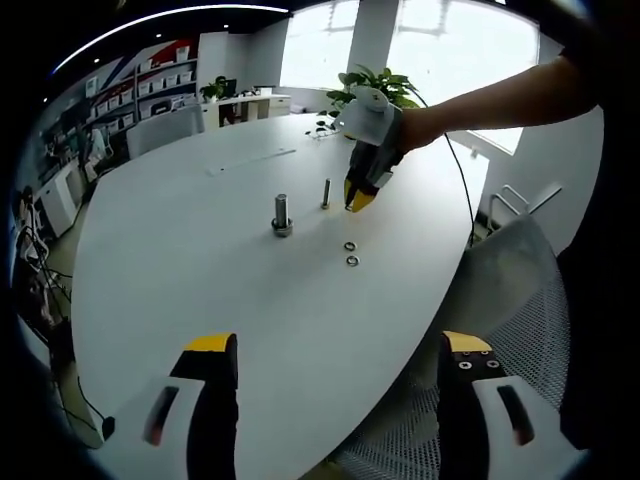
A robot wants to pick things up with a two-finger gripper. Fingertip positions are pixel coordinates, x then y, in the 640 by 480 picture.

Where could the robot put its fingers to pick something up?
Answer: [[269, 212], [295, 214]]

